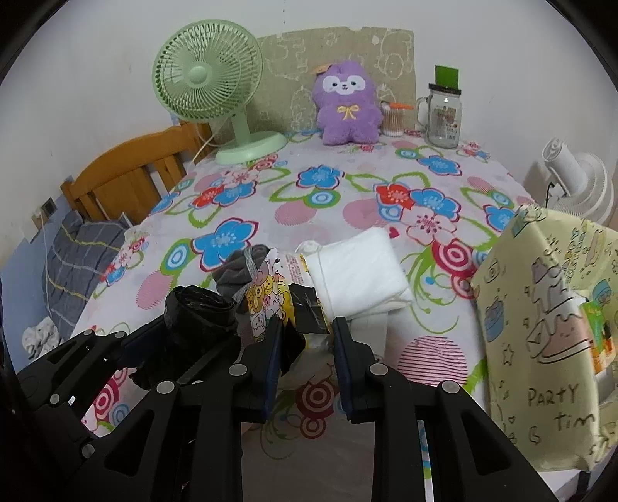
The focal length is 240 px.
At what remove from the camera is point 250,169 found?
0.417 m

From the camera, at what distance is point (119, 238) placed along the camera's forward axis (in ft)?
2.252

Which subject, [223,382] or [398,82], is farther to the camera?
[398,82]

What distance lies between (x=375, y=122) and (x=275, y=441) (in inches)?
20.71

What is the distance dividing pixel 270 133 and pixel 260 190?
0.263 meters

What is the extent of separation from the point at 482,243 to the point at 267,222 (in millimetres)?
256

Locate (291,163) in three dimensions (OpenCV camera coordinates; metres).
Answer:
(-0.029, -0.183, 0.405)

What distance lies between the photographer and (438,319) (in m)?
0.167

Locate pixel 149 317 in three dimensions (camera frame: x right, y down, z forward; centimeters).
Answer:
(-16.8, 5.6, 21.0)

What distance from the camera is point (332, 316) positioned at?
6.24 inches

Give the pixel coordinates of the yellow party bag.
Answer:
(541, 309)

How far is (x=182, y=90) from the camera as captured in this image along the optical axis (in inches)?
11.58

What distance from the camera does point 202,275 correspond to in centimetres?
24.1

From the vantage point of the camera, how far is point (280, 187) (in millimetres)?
345

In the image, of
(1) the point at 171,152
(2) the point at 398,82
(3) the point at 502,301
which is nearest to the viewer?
(3) the point at 502,301

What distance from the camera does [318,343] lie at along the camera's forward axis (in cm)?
10.9

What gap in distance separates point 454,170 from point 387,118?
21.0 centimetres

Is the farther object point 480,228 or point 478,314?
point 480,228
